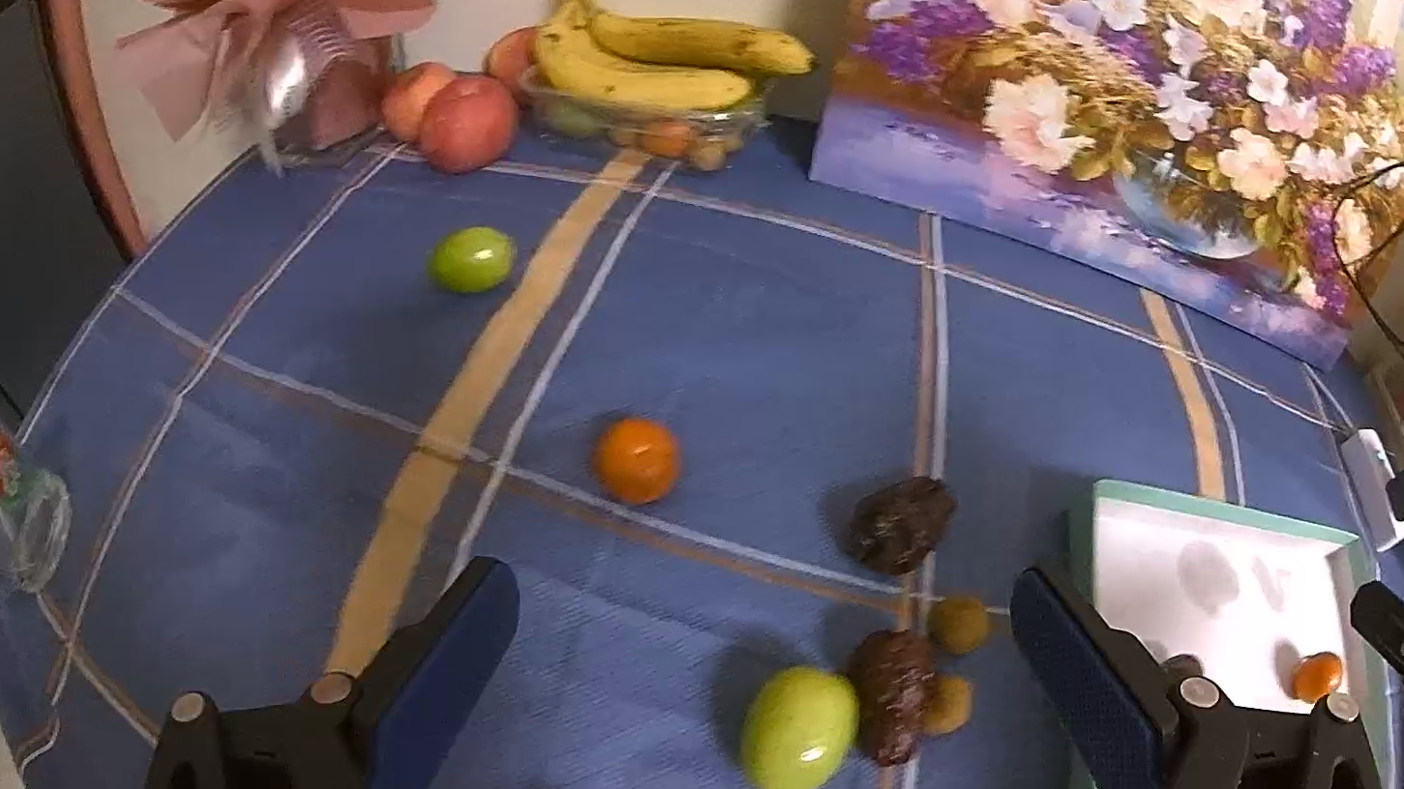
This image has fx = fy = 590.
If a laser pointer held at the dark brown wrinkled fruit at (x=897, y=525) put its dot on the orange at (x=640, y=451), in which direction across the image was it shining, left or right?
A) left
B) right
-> A)
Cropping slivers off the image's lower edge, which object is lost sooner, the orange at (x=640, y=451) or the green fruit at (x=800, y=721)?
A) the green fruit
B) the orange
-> A)
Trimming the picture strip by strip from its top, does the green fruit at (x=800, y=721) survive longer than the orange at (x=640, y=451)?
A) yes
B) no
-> A)
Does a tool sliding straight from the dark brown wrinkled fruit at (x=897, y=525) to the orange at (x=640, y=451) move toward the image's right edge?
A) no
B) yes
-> A)
